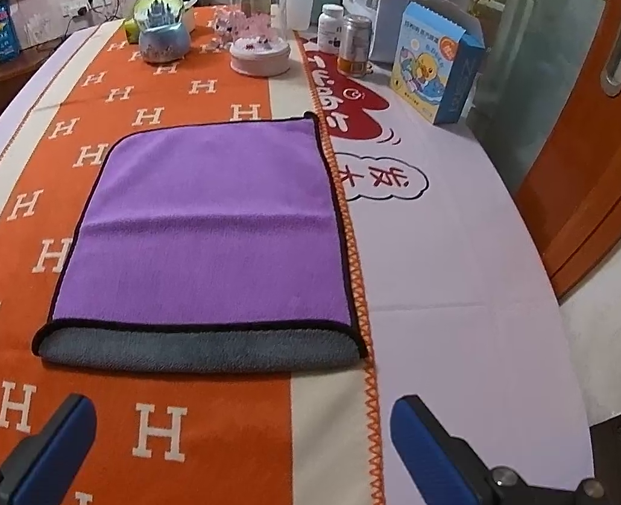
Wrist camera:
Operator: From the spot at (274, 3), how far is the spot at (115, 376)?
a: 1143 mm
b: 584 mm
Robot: b
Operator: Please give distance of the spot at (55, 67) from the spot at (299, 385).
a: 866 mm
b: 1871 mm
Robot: a
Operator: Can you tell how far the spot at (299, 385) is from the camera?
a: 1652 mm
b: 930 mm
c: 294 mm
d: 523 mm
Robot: c
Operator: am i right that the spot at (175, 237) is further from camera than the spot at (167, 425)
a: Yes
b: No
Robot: a
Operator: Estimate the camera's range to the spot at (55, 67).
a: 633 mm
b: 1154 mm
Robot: a
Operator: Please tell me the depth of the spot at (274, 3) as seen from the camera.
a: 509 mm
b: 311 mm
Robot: a
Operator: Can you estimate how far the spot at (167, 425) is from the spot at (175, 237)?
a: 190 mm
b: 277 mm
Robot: a
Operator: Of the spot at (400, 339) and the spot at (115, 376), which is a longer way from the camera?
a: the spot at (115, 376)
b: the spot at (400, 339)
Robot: b
